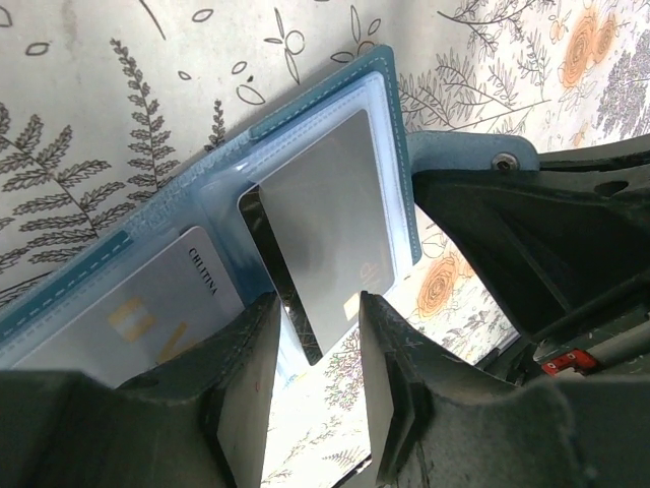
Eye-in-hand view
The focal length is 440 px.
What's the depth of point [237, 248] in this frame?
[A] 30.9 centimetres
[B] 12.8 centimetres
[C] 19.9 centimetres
[B] 12.8 centimetres
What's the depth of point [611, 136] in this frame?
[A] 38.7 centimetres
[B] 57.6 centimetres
[A] 38.7 centimetres
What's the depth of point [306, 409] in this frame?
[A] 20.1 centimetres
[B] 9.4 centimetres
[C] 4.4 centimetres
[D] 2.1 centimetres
[A] 20.1 centimetres
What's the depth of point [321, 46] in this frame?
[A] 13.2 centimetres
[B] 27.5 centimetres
[A] 13.2 centimetres
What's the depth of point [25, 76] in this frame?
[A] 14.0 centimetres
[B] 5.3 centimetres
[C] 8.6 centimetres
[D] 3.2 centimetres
[C] 8.6 centimetres
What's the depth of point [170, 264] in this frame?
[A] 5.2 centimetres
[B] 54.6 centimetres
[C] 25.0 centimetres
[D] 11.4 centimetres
[D] 11.4 centimetres
